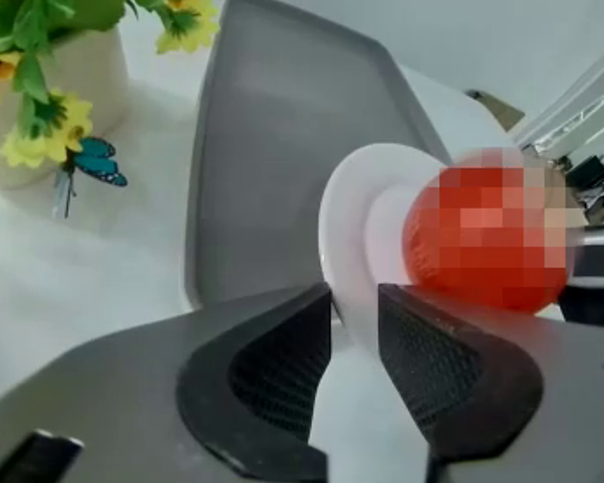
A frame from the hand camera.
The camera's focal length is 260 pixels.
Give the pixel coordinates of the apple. (485, 235)
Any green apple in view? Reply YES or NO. NO.
